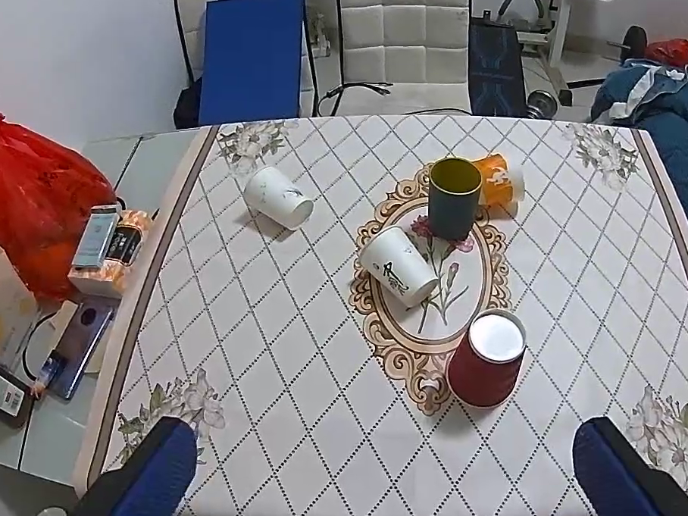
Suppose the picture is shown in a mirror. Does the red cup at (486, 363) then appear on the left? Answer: Yes
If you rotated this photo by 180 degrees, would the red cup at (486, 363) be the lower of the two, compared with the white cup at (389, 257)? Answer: No
